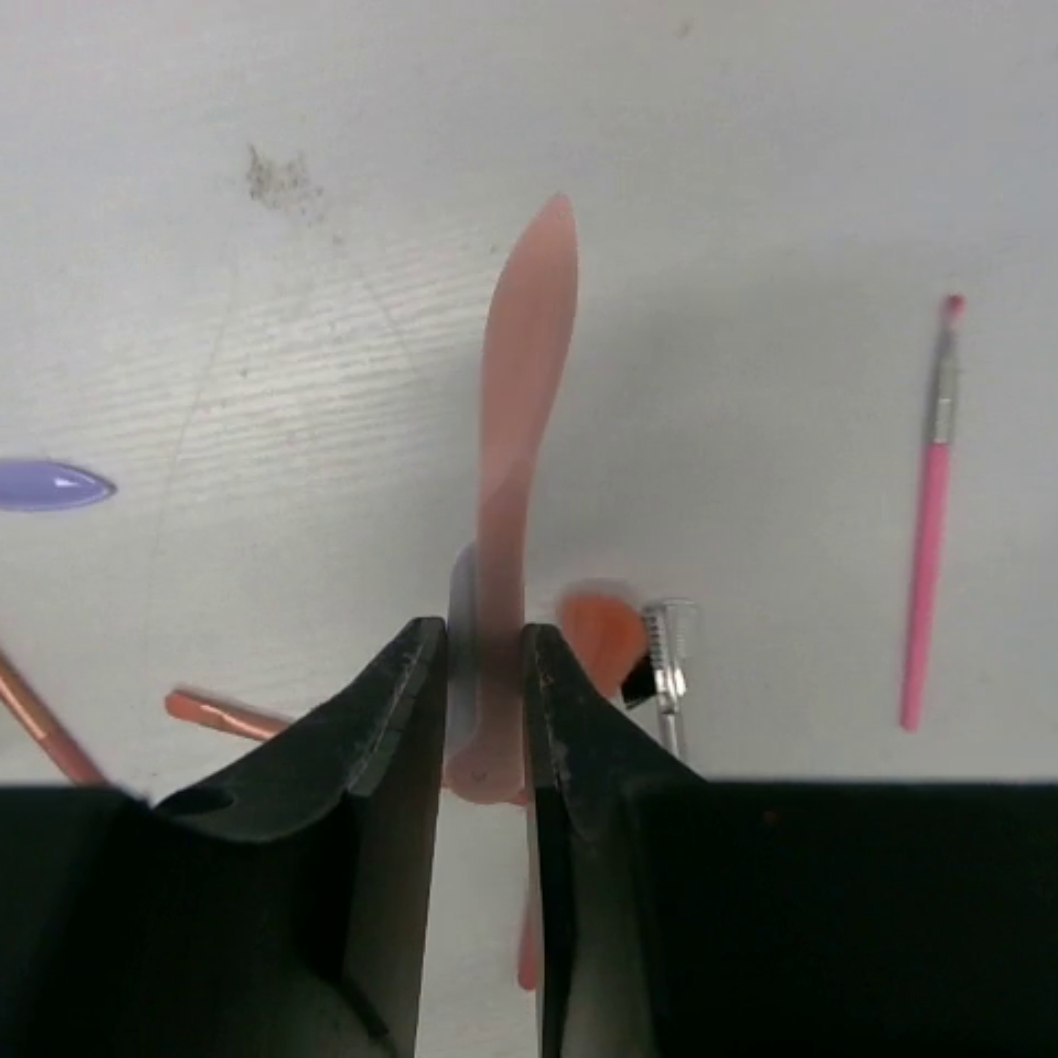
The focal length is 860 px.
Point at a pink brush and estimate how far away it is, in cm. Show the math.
Position in the image: (946, 364)
Opposite edges: (908, 730), (954, 296)
Apparent span = √((954 - 908)² + (730 - 296)²) = 436 px
Real span ≈ 11.9 cm
Depth = focal length · real span / apparent span = 860 · 11.9 / 436 = 23.5 cm
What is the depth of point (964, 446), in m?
0.230
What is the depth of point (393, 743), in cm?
9.1
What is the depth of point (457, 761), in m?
0.155
